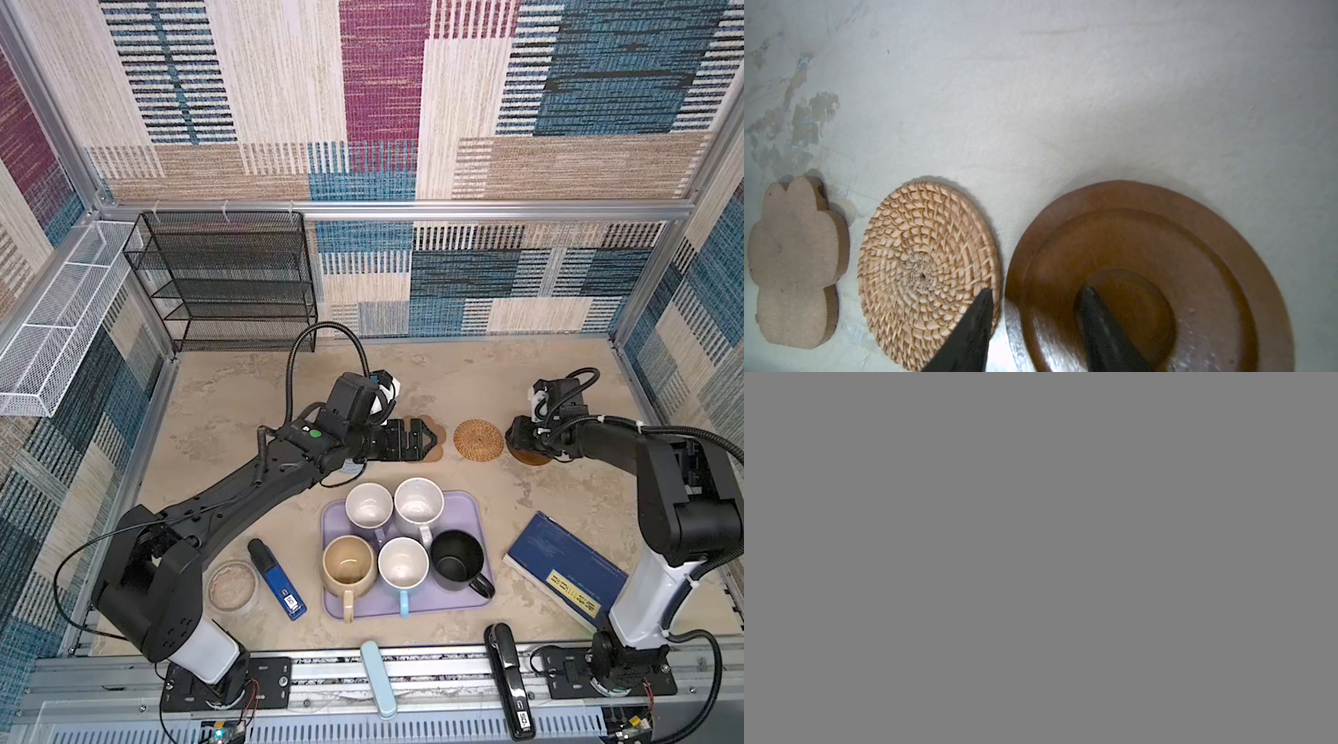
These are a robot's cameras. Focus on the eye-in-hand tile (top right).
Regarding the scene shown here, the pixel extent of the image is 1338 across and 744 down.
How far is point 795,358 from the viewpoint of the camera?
167mm

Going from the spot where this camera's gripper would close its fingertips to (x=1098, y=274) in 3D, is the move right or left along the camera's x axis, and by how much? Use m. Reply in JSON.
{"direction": "right", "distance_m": 0.028}

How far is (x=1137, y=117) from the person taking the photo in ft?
0.325

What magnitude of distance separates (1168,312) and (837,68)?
26.5cm

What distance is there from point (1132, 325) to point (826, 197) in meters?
0.224

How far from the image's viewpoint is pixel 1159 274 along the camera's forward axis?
8.5 cm

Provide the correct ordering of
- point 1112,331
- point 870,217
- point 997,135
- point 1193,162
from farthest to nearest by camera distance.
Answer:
point 870,217 > point 997,135 > point 1193,162 > point 1112,331

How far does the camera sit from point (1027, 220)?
11.3 cm

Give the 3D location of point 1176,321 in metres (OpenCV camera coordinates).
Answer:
(0.056, 0.052, 0.083)

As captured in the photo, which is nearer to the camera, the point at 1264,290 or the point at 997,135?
the point at 1264,290

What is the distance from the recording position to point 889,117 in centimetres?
14.7

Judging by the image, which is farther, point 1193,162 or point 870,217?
point 870,217

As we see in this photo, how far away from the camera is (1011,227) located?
0.116m

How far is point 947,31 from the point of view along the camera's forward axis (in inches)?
5.34

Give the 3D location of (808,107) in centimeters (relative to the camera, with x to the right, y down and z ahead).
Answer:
(-19.3, -6.0, 17.6)

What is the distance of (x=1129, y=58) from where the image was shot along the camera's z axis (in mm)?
101

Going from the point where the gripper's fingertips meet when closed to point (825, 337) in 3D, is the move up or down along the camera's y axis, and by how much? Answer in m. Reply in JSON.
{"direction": "down", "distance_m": 0.053}

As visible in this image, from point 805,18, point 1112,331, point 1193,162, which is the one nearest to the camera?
point 1112,331

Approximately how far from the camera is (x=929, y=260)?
0.414ft

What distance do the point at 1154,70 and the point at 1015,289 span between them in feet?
0.395

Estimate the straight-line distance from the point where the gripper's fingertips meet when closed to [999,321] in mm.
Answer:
34

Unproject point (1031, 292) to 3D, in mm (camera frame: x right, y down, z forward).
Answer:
(-3, 50, 103)

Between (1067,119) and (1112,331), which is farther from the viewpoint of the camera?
(1067,119)

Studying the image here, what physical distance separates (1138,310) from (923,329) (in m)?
0.122

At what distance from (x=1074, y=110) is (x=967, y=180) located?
0.072 metres

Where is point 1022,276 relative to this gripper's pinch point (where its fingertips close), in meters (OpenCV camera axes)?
(-0.006, -0.007, 0.011)

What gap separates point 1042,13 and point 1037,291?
138mm
